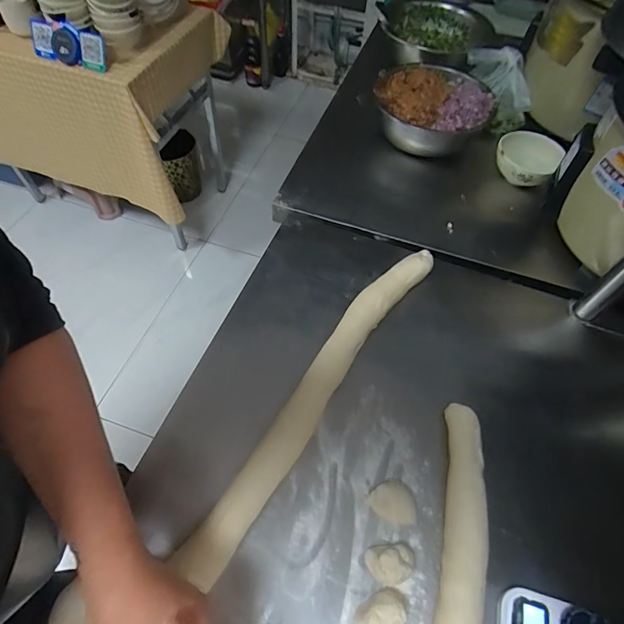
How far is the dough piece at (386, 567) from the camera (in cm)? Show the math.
Edges: (364, 561), (414, 561)
Physical span ≈ 5.3 cm
Span in the image = 414 - 364 = 50 px
Focal length ≈ 420 px
Distance = focal length * physical span / span in the image = 420 * 5.3 / 50 = 44.5 cm
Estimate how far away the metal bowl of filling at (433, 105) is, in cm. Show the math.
Edges: (375, 101), (495, 101)
Physical span ≈ 24.6 cm
Span in the image = 495 - 375 = 120 px
Distance = focal length * physical span / span in the image = 420 * 24.6 / 120 = 86.1 cm
